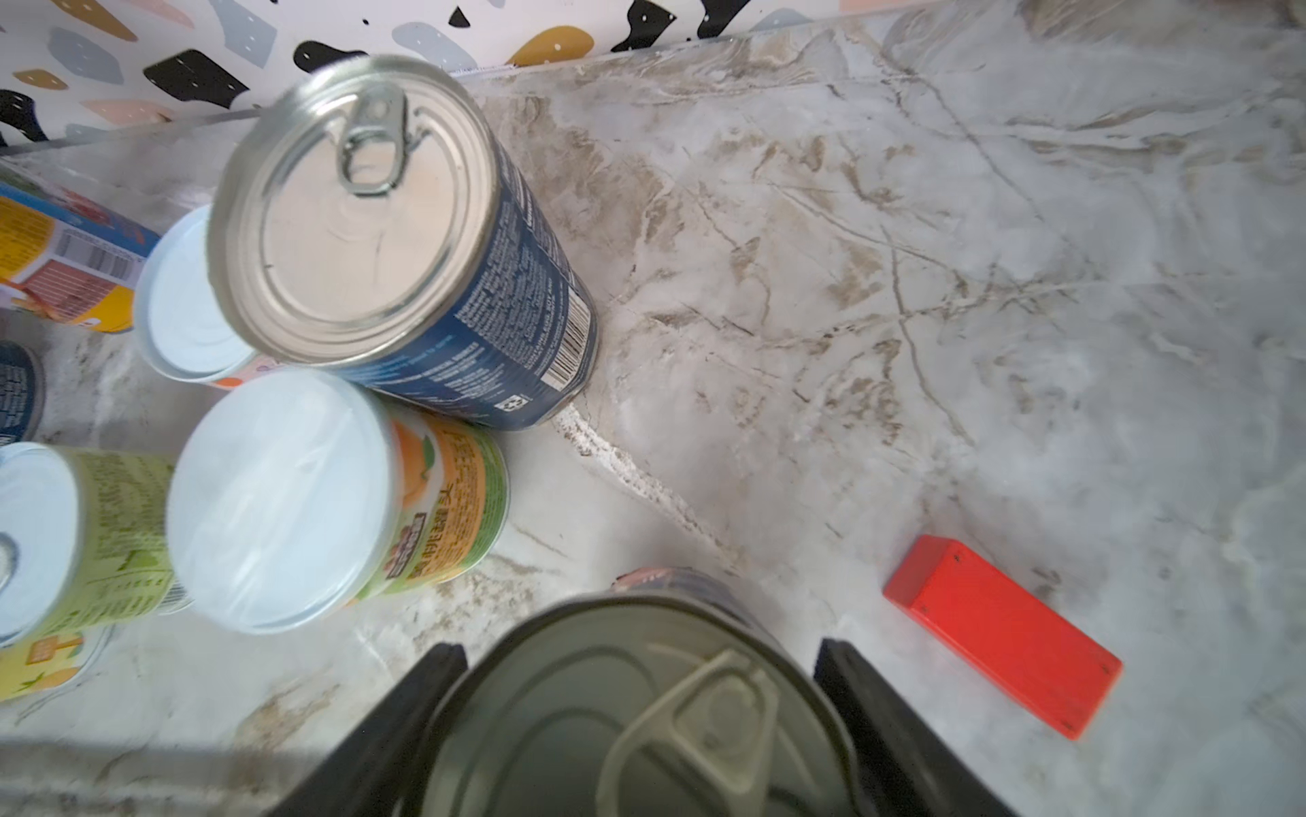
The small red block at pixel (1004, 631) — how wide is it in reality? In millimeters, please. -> 29 millimeters
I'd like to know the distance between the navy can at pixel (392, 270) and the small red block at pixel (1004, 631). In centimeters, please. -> 21.4 centimeters
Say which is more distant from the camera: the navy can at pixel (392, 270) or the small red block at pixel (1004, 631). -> the small red block
